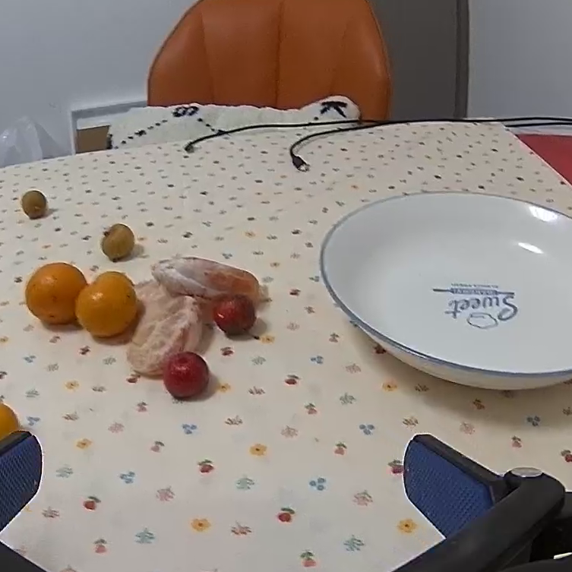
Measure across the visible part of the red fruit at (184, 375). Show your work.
Physical size ≈ 2.5 cm
Endpoints: (163, 383), (207, 367)
Size in pixels = √((207 − 163)² + (383 − 367)²) = 47 px
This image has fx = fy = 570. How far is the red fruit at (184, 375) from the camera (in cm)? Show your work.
Distance = focal length × physical size / size in pixels = 570 × 2.5 / 47 = 30.3 cm
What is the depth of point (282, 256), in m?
0.42
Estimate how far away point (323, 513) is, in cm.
23.5
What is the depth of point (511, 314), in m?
0.33
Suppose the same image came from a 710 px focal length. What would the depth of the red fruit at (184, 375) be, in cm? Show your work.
Distance = focal length × physical size / size in pixels = 710 × 2.5 / 47 = 37.8 cm
